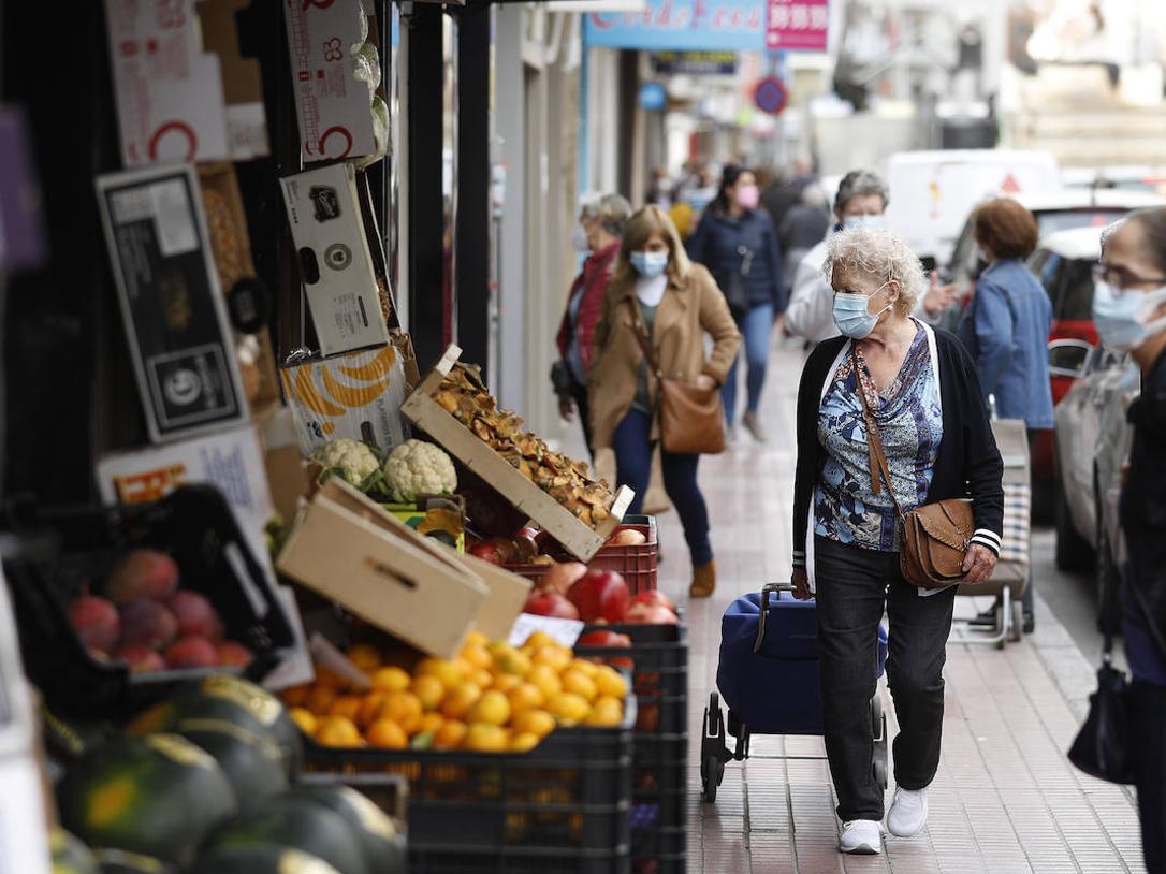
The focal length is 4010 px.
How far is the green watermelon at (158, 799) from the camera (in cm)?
609.0
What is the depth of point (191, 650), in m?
7.094
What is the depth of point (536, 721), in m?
7.512
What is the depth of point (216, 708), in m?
6.754
